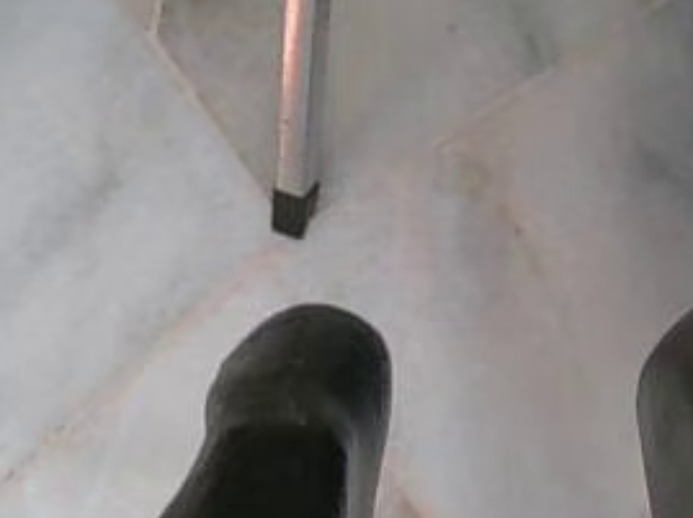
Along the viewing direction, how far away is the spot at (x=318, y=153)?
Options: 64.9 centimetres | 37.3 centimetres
64.9 centimetres

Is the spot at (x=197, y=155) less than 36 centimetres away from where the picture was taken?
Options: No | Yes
No

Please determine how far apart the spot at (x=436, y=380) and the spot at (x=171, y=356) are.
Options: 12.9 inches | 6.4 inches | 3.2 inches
6.4 inches

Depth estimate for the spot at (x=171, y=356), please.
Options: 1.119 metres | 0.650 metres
0.650 metres

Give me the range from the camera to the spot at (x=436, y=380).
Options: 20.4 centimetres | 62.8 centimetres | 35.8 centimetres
62.8 centimetres

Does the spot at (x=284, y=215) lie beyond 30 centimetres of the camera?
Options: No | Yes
Yes

